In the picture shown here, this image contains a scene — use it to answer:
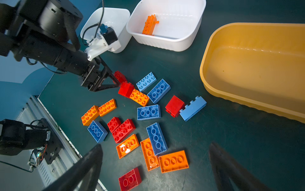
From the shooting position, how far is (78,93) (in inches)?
18.07

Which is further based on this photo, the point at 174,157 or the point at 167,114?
the point at 167,114

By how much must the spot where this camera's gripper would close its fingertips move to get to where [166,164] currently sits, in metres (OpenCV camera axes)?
(0.034, 0.112, 0.159)

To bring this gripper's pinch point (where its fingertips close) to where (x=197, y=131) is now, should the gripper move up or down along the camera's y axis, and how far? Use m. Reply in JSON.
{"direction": "down", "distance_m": 0.040}

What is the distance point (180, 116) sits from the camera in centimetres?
28.7

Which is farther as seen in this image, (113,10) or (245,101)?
(113,10)

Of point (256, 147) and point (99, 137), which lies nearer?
point (256, 147)

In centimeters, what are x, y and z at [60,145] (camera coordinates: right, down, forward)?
(-33.6, 18.3, 39.0)

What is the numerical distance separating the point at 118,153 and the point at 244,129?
313mm

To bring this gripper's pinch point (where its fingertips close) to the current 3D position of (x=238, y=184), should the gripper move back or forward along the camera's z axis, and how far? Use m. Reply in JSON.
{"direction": "back", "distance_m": 0.033}

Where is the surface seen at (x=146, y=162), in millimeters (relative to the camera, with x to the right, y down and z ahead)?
(-13, 165, 268)

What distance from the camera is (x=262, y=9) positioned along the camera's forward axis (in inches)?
11.89

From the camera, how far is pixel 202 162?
0.789 ft

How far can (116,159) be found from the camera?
1.016 feet

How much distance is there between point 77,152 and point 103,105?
17.3 centimetres

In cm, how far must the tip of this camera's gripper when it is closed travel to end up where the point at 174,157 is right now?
19.2

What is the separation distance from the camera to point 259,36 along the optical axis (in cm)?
24.4

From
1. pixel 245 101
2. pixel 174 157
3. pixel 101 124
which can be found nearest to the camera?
pixel 245 101

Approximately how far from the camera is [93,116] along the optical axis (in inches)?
14.66

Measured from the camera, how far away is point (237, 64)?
27.6 centimetres

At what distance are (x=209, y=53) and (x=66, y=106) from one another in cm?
56.4

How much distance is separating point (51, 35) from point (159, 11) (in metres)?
0.362

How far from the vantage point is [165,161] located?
0.844 ft

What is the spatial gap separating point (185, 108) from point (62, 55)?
0.296 metres

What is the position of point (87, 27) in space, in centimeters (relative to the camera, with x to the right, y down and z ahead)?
(-29.0, -27.1, 48.6)

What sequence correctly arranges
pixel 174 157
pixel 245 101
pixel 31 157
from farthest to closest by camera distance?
1. pixel 31 157
2. pixel 174 157
3. pixel 245 101

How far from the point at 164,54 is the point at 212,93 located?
0.199m
